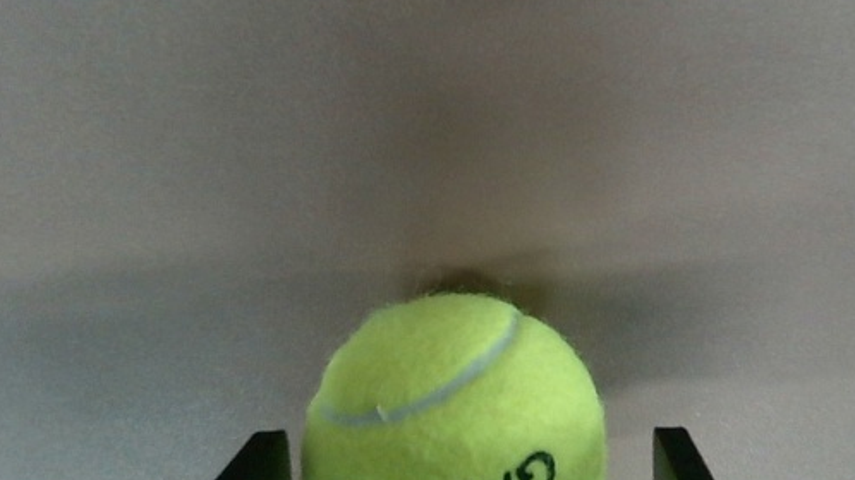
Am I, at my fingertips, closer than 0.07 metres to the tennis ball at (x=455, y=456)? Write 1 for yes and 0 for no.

1

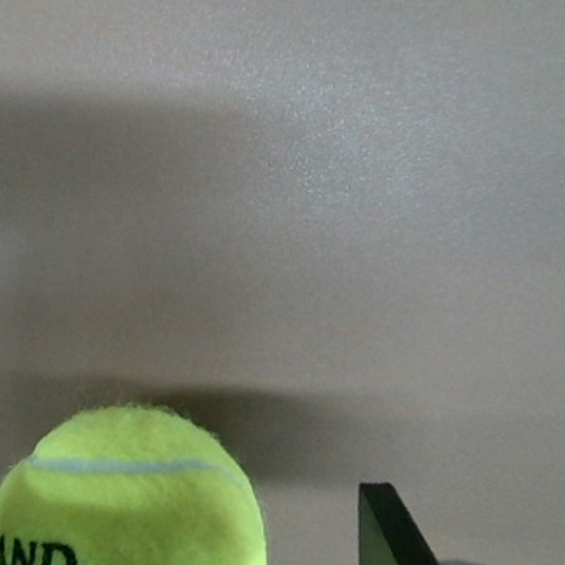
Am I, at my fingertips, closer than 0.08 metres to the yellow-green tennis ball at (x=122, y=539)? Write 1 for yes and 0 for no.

1

